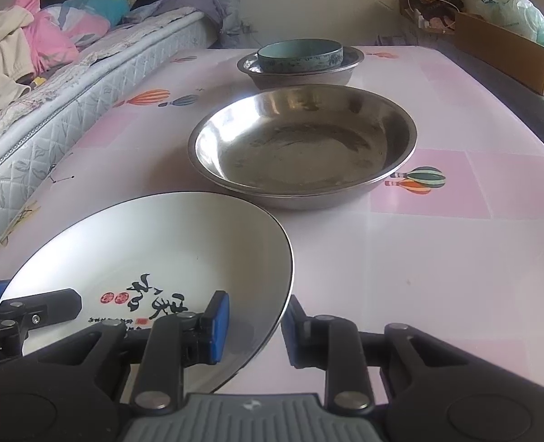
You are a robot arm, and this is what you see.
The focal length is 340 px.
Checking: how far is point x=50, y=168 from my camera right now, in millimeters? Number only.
649

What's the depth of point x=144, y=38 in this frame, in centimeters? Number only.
97.8

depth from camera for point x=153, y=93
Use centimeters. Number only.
50.5

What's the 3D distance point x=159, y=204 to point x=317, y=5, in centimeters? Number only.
185.8

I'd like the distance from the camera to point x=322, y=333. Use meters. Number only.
0.095

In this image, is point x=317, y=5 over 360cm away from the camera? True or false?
False.

